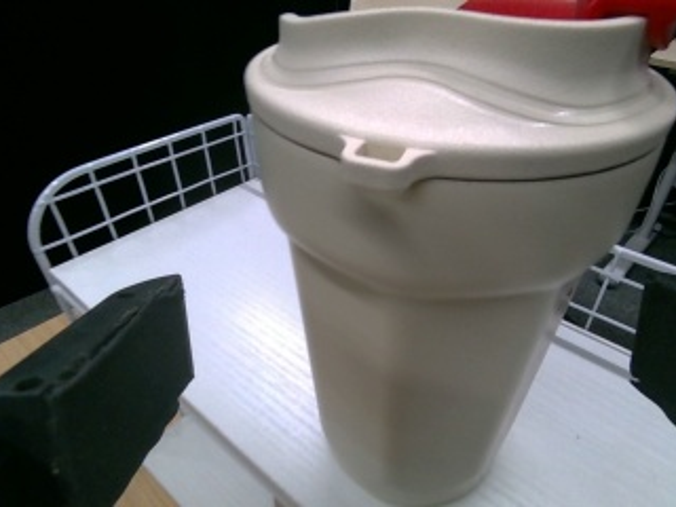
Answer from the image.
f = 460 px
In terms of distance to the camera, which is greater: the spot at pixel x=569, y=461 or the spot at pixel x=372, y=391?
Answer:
spot at pixel x=569, y=461
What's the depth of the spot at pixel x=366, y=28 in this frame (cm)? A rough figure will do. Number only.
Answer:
9
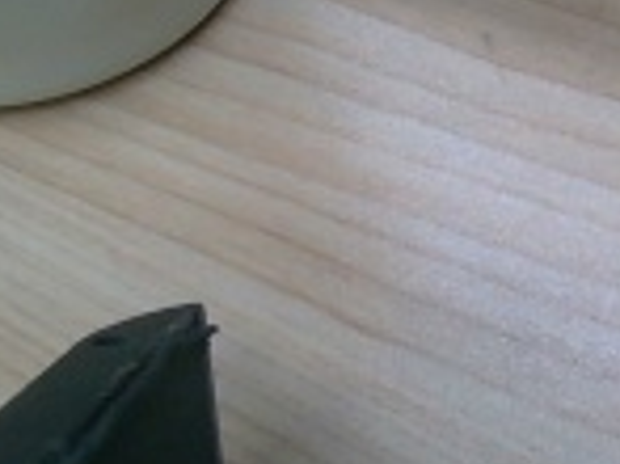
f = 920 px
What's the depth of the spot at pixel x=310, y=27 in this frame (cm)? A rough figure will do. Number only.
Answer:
13
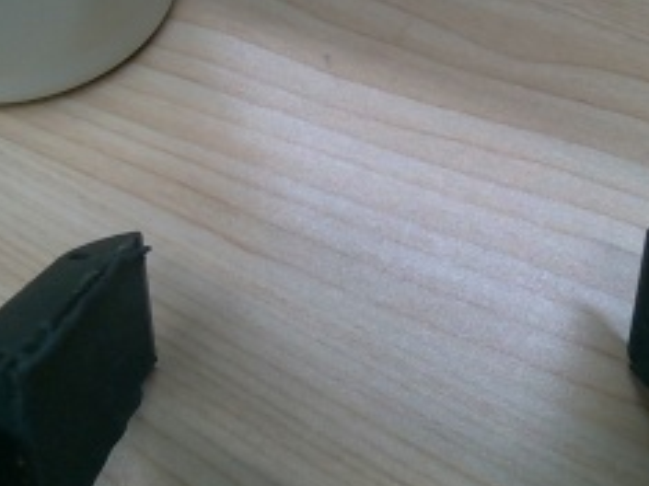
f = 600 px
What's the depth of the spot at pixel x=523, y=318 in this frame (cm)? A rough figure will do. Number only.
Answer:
10
